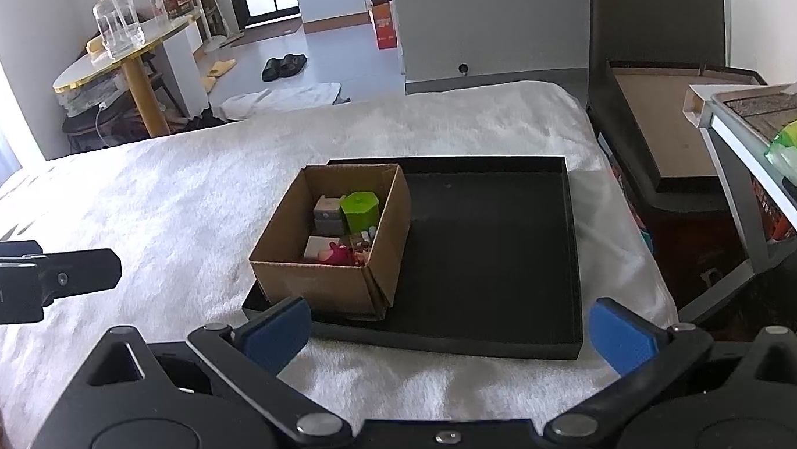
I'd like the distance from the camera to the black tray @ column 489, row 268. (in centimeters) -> ~53.9cm.
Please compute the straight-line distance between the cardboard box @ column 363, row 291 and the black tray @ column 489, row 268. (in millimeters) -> ~173mm.
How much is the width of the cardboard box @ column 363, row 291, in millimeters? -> ~173mm.
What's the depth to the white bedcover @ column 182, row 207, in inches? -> ~27.6in.
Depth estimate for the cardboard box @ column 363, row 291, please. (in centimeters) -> ~43.6cm.
